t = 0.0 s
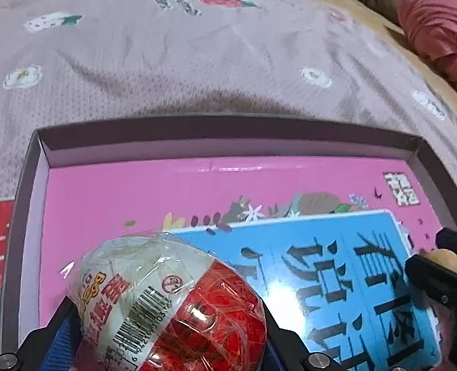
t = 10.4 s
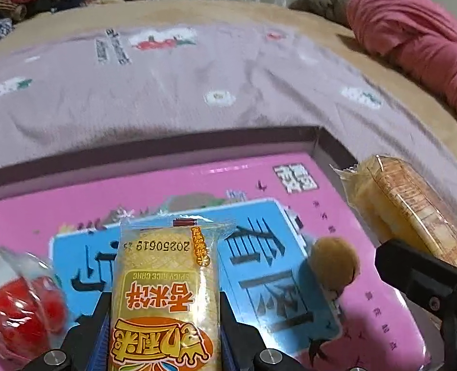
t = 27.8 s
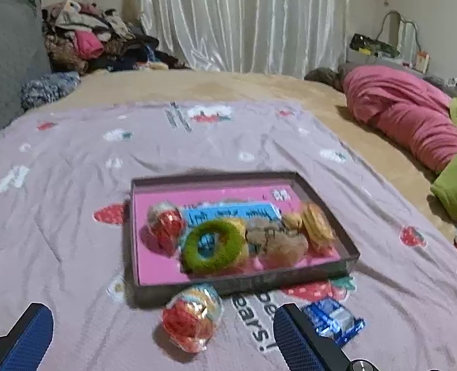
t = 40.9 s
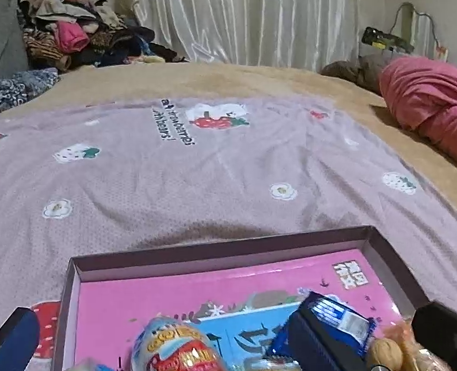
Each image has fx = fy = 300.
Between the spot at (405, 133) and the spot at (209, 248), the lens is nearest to the spot at (209, 248).
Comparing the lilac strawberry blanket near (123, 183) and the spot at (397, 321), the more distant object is the lilac strawberry blanket near (123, 183).
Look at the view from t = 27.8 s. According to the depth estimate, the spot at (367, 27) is 2.826m from the camera.
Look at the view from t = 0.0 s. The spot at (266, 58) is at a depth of 0.282m.
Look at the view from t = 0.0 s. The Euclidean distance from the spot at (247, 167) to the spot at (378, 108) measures 0.189m.
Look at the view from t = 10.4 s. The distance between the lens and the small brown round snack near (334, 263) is 0.166m.
